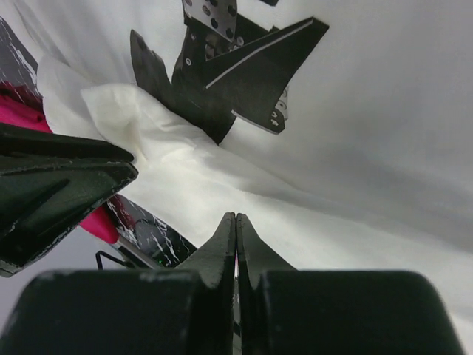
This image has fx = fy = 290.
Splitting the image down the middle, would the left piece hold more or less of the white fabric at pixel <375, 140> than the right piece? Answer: Less.
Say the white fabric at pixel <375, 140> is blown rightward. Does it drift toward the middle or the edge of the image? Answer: The edge.
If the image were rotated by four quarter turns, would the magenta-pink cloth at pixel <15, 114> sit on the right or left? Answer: Left.
